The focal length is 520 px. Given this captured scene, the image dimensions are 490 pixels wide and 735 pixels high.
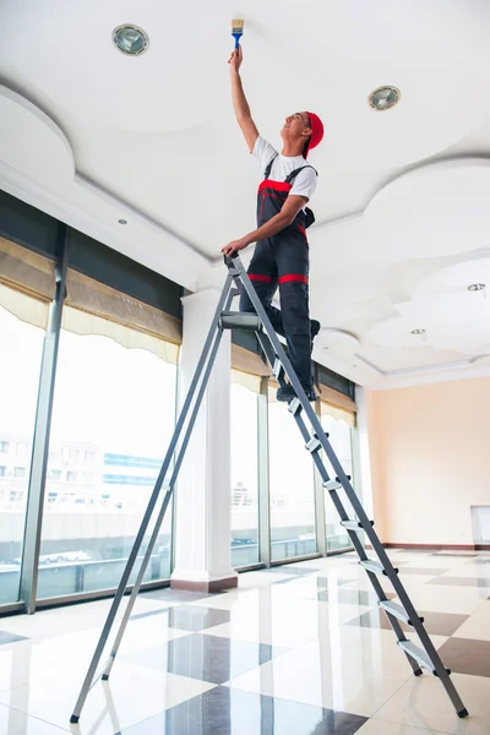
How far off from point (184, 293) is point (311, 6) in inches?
118

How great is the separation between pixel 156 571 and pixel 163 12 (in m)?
3.99

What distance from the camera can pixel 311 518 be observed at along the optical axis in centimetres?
722

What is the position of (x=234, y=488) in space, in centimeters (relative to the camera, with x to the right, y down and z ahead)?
(-11, 131, 565)

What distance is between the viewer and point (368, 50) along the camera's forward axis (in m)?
2.40

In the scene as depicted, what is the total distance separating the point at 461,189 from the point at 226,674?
10.1 ft

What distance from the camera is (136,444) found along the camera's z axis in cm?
445

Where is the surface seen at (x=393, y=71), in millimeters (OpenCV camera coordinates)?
(715, -1422, 2502)

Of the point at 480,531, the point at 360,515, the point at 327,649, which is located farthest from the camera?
the point at 480,531

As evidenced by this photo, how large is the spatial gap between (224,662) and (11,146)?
294 centimetres

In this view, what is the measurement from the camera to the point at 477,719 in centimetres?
158

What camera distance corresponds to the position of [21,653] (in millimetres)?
2402

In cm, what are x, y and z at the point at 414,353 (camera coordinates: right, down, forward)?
(247, -20, 756)

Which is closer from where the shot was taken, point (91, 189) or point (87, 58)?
point (87, 58)

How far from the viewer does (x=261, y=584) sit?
179 inches

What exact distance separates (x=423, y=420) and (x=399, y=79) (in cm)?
671

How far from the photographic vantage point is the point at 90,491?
3.96m

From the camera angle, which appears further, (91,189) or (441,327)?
(441,327)

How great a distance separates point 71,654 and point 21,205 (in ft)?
9.34

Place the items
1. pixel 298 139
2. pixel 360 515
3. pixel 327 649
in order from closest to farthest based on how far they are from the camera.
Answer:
pixel 360 515
pixel 298 139
pixel 327 649

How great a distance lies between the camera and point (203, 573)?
4195 millimetres

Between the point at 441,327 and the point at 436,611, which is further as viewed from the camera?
the point at 441,327

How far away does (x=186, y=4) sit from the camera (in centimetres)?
216
